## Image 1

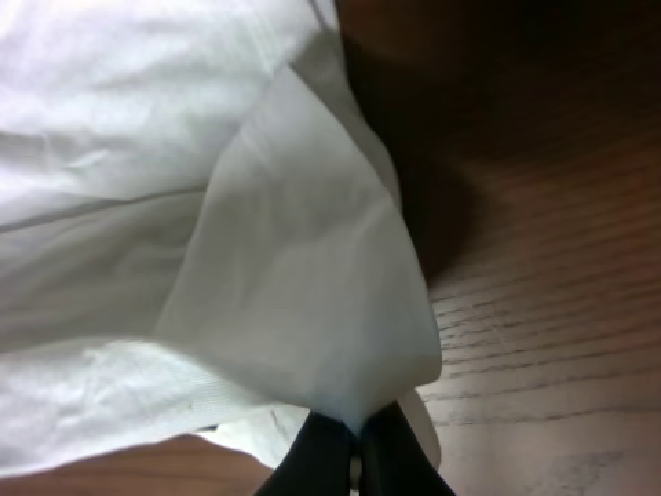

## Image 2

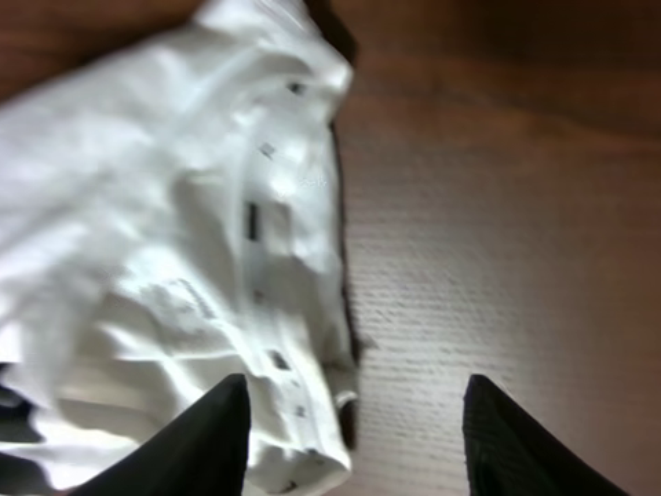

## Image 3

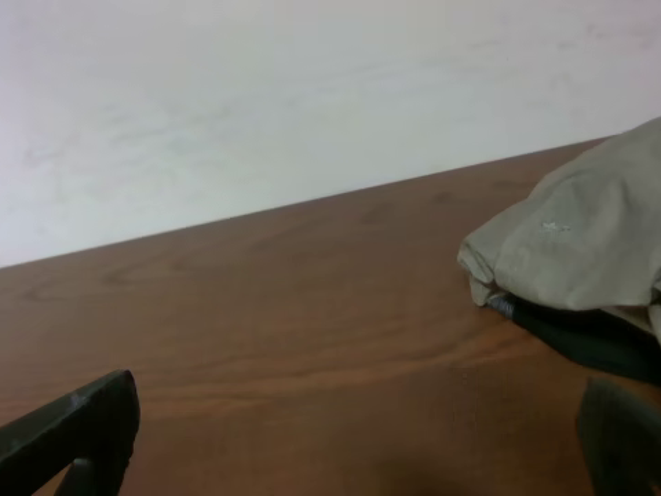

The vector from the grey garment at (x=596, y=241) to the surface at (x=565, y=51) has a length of 39.0cm.
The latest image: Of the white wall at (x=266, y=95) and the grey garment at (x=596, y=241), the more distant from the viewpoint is the white wall.
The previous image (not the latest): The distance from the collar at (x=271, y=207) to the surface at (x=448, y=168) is 6.7cm.
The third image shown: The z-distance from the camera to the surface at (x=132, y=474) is 30.4cm.
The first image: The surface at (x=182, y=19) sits 16.3cm from the camera.
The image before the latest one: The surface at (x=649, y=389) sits 16.3cm from the camera.
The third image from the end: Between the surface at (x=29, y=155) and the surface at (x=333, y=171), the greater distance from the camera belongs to the surface at (x=29, y=155).
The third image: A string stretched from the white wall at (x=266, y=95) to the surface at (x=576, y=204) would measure 40.6cm.
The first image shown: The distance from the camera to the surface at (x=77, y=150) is 19.0cm.
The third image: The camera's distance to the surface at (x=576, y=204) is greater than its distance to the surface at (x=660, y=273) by 5.9cm.
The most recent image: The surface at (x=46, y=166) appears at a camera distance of 61.0cm.
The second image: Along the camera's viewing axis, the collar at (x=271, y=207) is 17.2cm out.
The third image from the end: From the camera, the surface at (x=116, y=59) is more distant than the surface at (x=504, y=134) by 3.1cm.
